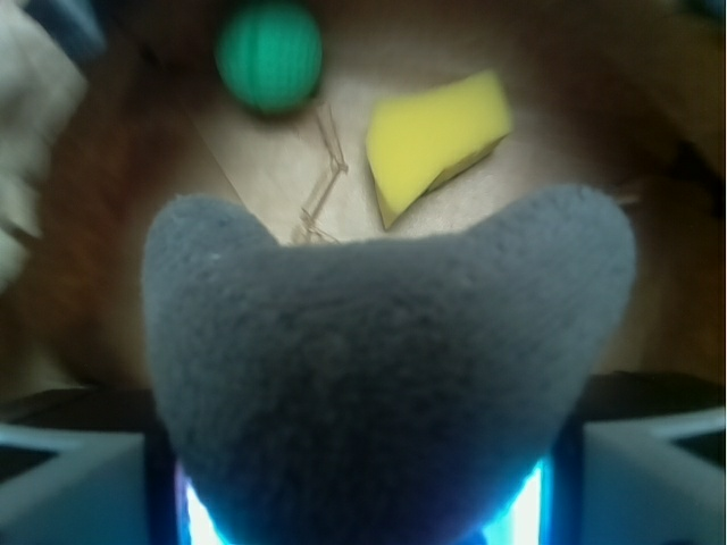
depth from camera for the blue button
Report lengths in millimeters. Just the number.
Not in view
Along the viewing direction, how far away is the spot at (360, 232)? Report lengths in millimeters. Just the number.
173
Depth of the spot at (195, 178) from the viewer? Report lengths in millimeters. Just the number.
175
